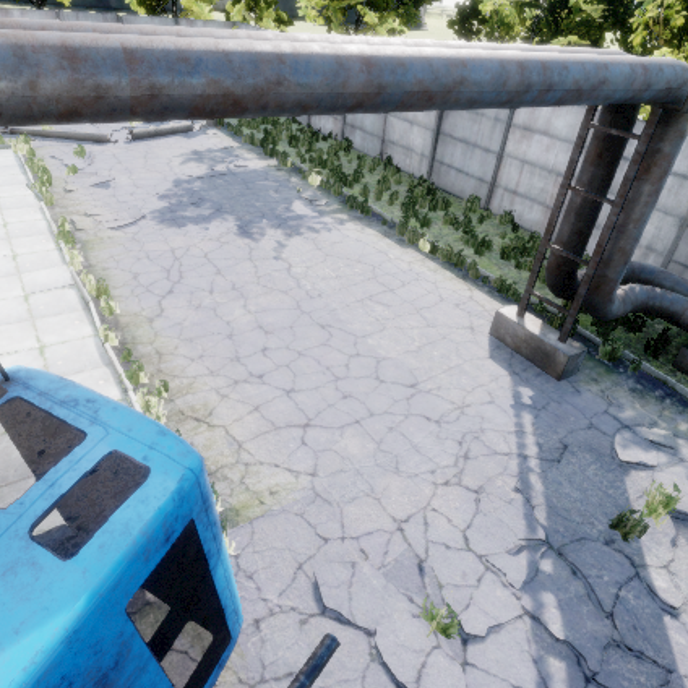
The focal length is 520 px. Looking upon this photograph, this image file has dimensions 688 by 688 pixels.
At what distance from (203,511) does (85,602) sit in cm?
95

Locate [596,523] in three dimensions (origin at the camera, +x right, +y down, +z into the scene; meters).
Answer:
(3.42, 2.42, 7.36)

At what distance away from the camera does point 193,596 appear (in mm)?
5275

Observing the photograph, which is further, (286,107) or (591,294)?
(591,294)

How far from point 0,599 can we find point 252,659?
3.55 metres

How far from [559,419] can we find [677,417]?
2.25 metres

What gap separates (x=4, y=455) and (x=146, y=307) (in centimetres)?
416

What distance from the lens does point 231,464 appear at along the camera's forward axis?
7.40 m

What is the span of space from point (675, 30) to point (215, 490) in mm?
17713

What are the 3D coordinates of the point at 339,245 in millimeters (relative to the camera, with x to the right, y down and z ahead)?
(-148, -2692, 13949)

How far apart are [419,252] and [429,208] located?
350cm

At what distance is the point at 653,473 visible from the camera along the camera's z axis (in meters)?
8.29

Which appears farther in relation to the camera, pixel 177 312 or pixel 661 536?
pixel 177 312

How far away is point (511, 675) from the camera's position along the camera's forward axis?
561cm

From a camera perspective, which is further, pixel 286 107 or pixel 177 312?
pixel 177 312

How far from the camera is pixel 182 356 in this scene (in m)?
9.29

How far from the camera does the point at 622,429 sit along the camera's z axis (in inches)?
357

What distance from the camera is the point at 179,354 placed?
932 cm

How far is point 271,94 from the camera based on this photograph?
409cm

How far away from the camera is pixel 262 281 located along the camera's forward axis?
11869mm

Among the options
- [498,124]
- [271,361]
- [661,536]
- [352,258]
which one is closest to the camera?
[661,536]

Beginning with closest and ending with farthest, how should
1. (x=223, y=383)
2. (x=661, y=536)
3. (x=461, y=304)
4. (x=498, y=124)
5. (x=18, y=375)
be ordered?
(x=18, y=375), (x=661, y=536), (x=223, y=383), (x=461, y=304), (x=498, y=124)

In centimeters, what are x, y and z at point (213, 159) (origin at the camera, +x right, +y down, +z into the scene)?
(-498, -700, 1914)
